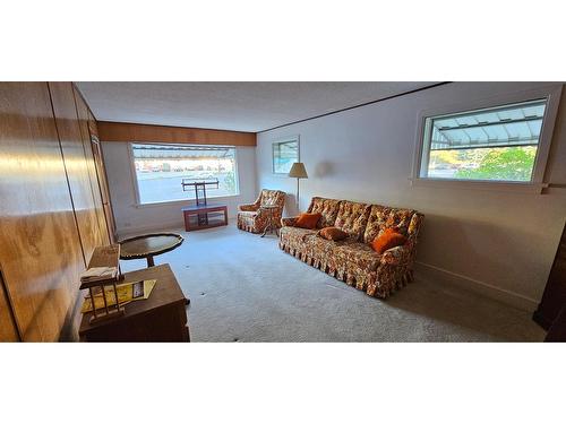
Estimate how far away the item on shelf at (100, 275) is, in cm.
98.5
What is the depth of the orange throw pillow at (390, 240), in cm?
248.6
